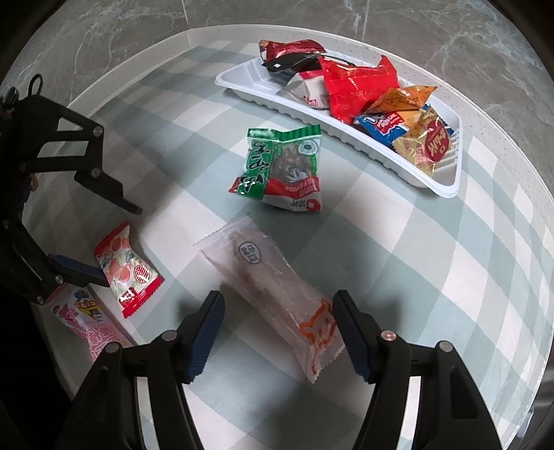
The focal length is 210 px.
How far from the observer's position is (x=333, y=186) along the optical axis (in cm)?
15.7

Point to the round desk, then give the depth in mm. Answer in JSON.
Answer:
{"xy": [433, 260], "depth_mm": 133}

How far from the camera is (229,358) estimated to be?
11.4 centimetres

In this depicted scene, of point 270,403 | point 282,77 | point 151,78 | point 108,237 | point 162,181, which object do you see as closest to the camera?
point 270,403

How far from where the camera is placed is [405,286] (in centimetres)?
12.7

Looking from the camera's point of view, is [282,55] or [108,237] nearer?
[108,237]

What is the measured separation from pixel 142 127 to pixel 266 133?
180 millimetres

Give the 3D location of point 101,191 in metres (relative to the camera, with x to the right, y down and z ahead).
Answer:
(-0.118, -0.032, 0.105)

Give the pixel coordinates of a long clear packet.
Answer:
(270, 287)

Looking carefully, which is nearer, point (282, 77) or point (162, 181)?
point (162, 181)

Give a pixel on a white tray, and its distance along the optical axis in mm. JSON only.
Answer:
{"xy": [447, 187], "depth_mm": 123}

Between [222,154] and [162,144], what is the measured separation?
78 millimetres

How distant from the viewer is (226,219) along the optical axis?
14.9cm

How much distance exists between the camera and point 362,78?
14.6cm

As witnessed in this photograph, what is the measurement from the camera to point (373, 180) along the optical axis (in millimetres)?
159

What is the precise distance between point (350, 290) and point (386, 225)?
5.7 cm

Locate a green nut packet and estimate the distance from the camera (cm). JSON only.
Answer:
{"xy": [280, 170], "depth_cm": 14.7}

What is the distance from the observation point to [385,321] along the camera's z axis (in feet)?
0.39

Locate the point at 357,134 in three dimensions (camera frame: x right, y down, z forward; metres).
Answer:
(0.063, -0.081, 0.145)

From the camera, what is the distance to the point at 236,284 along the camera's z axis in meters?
0.13

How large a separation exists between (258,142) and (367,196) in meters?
0.10
